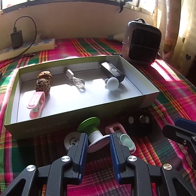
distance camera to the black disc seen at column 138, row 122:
0.157 meters
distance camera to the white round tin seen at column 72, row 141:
0.126 meters
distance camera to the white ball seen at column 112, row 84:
0.216 meters
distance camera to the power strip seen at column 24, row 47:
0.341 meters
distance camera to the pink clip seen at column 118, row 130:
0.145 meters
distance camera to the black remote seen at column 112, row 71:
0.241 meters
